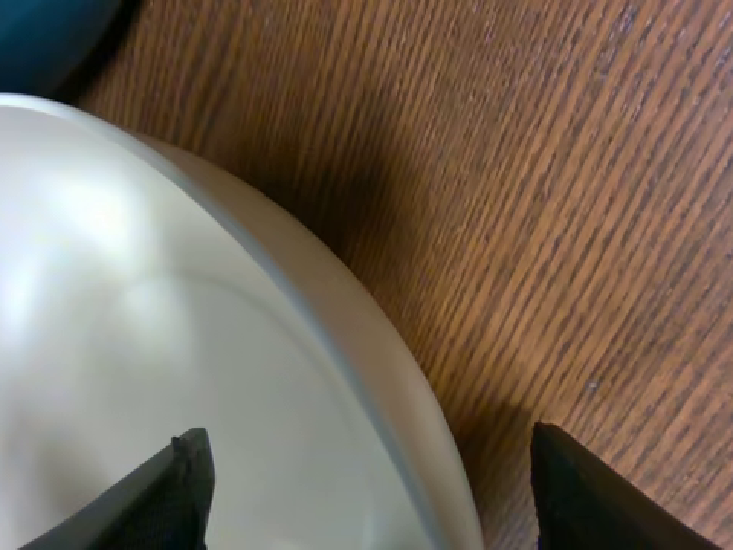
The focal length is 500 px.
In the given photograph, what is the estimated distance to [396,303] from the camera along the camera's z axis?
0.116 metres

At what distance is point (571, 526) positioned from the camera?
0.069 metres

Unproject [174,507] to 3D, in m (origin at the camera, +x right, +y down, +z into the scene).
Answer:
(-0.031, 0.037, 0.079)

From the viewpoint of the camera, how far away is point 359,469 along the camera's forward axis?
12.8cm

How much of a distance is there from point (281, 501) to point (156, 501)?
7.7cm

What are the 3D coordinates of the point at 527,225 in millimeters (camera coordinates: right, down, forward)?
(32, -10, 99)

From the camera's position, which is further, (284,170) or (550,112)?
(284,170)

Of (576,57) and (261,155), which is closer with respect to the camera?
(576,57)

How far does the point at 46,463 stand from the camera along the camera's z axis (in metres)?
0.163

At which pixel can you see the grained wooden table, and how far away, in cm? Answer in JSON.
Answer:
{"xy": [640, 229], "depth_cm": 9.0}

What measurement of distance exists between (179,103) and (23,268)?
0.230 feet

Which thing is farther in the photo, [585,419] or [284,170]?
[284,170]

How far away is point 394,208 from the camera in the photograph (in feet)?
0.365

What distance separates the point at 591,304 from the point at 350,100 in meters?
0.067

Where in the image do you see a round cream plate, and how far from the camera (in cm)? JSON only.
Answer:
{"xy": [107, 352], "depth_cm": 16.0}

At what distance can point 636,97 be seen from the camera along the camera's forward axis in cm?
8.6

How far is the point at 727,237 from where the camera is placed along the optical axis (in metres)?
0.085

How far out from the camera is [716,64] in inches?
3.17

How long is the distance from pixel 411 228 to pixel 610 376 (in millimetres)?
50
